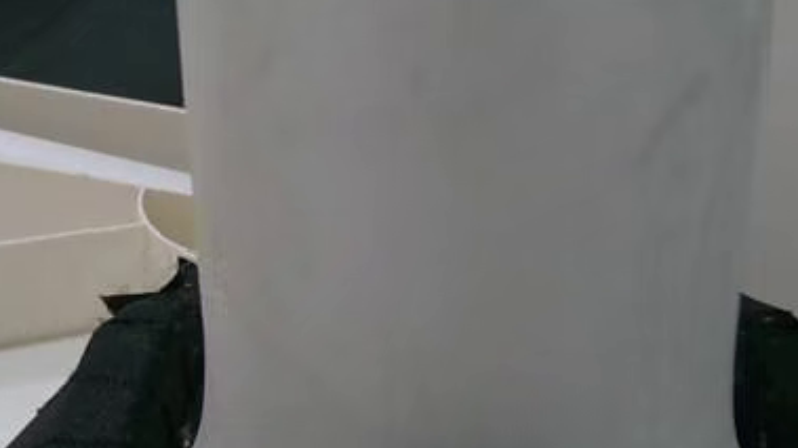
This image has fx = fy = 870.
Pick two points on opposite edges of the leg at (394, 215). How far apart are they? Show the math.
Real size ~ 3.8 cm
Edges: (198, 215), (744, 217)
Apparent size = sqrt((744 - 198)**2 + (217 - 215)**2) = 546 px
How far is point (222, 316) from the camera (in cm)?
6.0
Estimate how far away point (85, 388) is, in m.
0.071
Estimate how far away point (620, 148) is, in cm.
5.3
